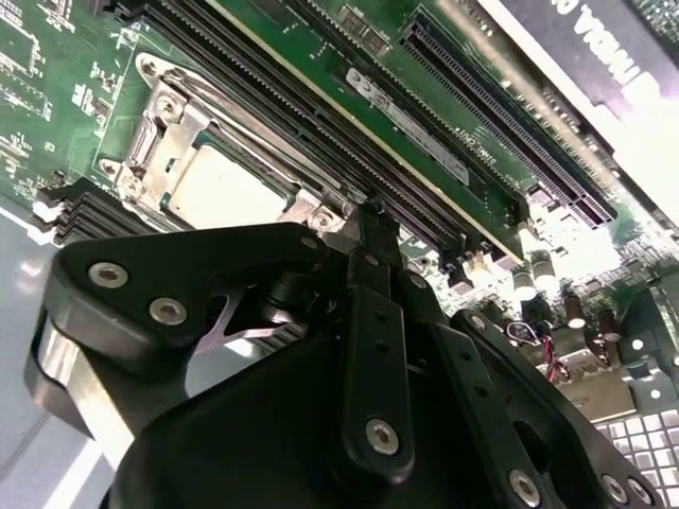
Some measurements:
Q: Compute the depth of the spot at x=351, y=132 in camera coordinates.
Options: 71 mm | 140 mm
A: 140 mm
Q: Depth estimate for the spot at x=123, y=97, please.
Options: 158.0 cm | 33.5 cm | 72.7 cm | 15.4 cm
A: 15.4 cm
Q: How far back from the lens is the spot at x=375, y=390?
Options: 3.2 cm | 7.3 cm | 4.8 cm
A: 7.3 cm
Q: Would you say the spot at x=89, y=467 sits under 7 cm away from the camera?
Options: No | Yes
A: No
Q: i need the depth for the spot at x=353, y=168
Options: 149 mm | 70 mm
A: 149 mm
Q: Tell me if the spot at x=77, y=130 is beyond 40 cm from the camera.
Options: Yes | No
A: No
